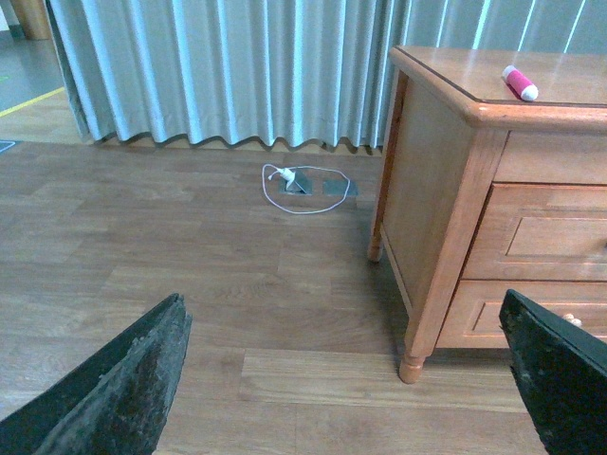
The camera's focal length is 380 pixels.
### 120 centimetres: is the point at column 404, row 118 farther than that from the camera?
no

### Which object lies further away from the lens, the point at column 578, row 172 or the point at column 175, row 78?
the point at column 175, row 78

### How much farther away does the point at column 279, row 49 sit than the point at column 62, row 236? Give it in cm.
approximately 33.8 centimetres

